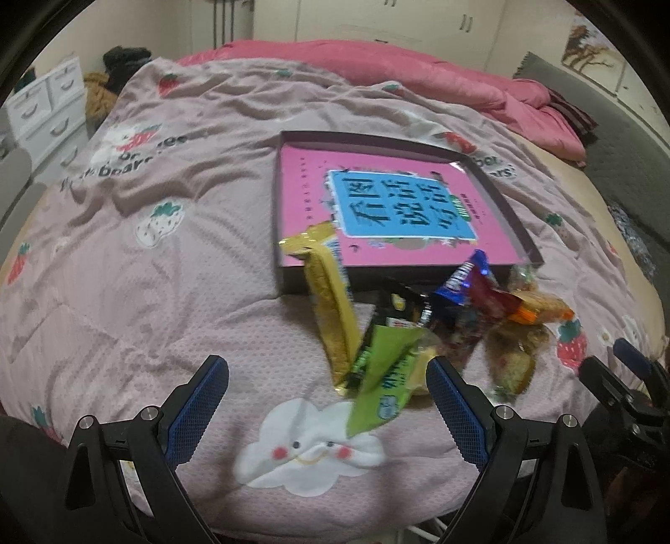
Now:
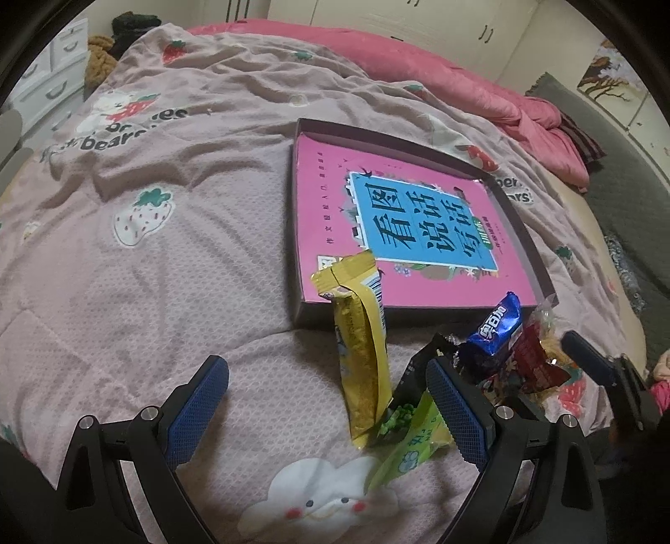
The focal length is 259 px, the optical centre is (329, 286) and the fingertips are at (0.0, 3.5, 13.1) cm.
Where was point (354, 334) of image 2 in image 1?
[318, 283]
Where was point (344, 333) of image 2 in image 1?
[312, 285]
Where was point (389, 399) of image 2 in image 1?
[358, 342]
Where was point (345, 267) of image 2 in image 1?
[308, 234]
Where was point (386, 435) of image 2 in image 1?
[358, 375]
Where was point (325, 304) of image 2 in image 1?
[299, 267]
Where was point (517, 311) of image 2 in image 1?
[486, 266]
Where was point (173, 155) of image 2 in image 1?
[179, 174]
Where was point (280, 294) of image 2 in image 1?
[270, 270]
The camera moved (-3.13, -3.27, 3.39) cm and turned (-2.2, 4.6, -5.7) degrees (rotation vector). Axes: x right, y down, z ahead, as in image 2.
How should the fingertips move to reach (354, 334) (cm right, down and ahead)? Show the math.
In image 1: (318, 283)
Lens distortion: small
With the camera's turn undone = (318, 283) rotated by (2.2, -4.6, 5.7) degrees = (298, 271)
Shift in y = 271 - 334 = -63 px
Pixels from centre = 271 - 286 = -15 px
Depth = (focal length · move down - pixels from centre · move ahead) / shift = (259 · (-3.27) - (-15) · 3.39) / (-63) = (-846.93 - (-50.85)) / (-63) = -796.08 / (-63) = 12.6 cm
Right of the camera = (x - centre x) · depth / focal length = (354 - 329) · 12.6 / 259 = 1.2 cm
Down from the camera = (y - centre y) · depth / focal length = (334 - 286) · 12.6 / 259 = 2.3 cm
Offset = (right, down, depth) - fingertips = (1.2, 2.3, 12.6) - (0.0, 3.5, 13.1) = (1.2, -1.2, -0.5) cm
Would closing now pinch that exact spot? maybe
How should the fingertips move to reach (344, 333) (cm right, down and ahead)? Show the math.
In image 1: (312, 285)
Lens distortion: small
With the camera's turn undone = (312, 285) rotated by (2.2, -4.6, 5.7) degrees = (292, 272)
Shift in y = 272 - 333 = -61 px
Pixels from centre = 272 - 286 = -14 px
Depth = (focal length · move down - pixels from centre · move ahead) / shift = (259 · (-3.27) - (-14) · 3.39) / (-61) = (-846.93 - (-47.46)) / (-61) = -799.47 / (-61) = 13.1 cm
Right of the camera = (x - centre x) · depth / focal length = (344 - 329) · 13.1 / 259 = 0.8 cm
Down from the camera = (y - centre y) · depth / focal length = (333 - 286) · 13.1 / 259 = 2.4 cm
Offset = (right, down, depth) - fingertips = (0.8, 2.4, 13.1) - (0.0, 3.5, 13.1) = (0.8, -1.1, 0.0) cm
Would closing now pinch that exact spot? maybe
